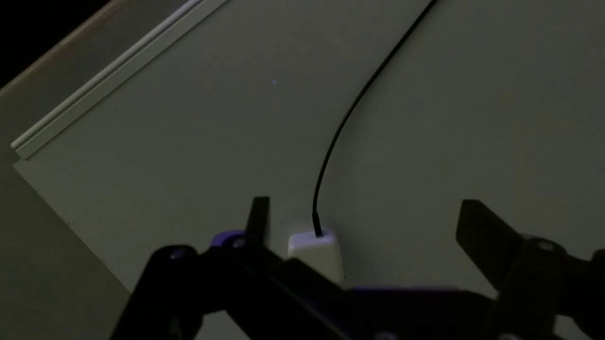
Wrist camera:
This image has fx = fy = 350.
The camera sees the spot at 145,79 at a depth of 292 mm.
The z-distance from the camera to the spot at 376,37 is 285 mm.
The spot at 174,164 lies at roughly 309 mm from the camera.
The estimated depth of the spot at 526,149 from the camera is 307 mm.
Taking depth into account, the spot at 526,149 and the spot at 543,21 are 106 mm apart.
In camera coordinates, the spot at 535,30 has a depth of 284 mm.
